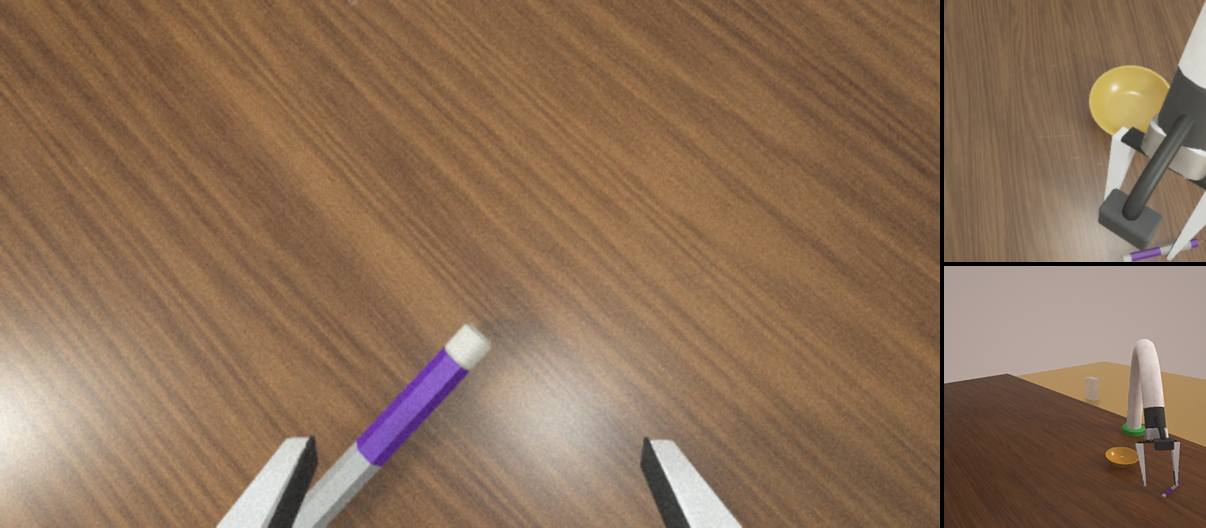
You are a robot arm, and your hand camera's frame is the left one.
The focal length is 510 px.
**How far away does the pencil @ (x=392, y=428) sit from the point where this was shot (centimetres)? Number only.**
12.6

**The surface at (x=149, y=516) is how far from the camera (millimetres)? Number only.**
136

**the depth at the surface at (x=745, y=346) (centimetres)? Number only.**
12.9

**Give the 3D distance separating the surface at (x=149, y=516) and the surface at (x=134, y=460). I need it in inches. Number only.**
0.6

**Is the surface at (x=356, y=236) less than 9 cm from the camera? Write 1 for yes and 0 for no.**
0

